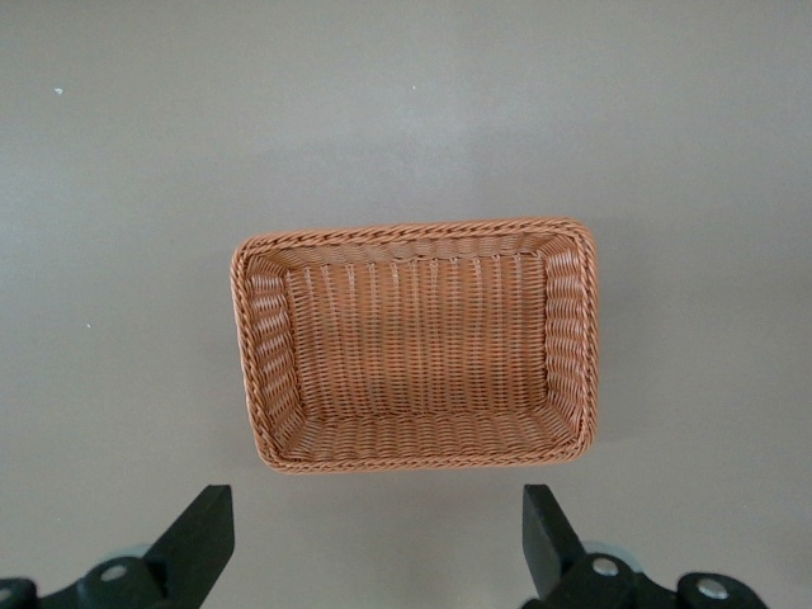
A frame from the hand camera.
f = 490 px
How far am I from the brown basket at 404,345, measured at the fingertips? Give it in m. I estimate 0.364 m.
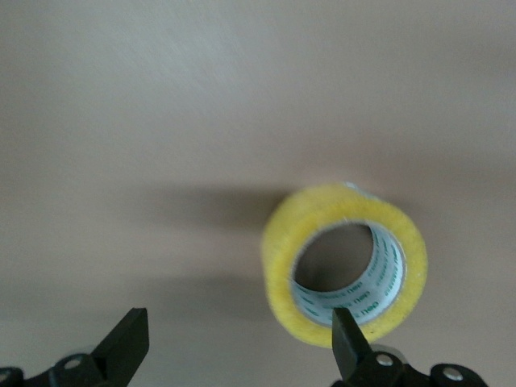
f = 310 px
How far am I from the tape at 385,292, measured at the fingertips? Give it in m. I estimate 0.106 m.
